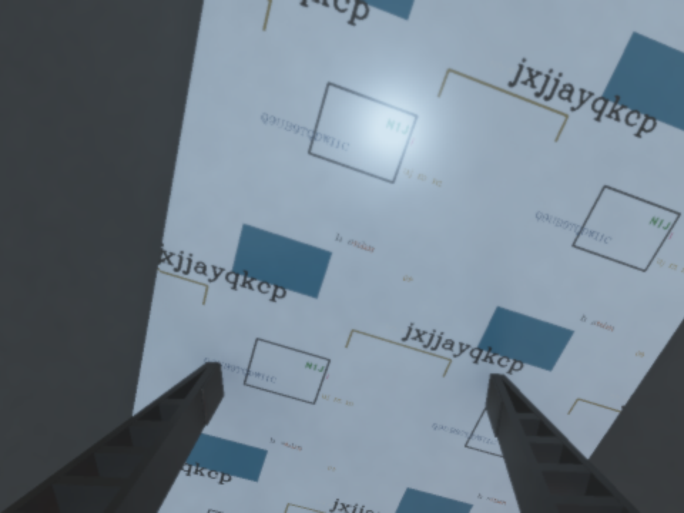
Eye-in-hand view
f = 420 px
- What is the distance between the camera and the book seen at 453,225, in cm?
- 12.3 centimeters
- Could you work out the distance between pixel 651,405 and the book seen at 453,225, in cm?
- 11.0 centimeters
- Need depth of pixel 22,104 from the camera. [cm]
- 13.4 centimeters
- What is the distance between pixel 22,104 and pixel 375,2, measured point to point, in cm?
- 10.7 centimeters
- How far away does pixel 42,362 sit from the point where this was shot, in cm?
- 16.7 centimeters
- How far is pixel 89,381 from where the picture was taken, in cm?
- 16.8 centimeters
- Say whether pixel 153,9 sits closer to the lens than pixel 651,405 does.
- yes
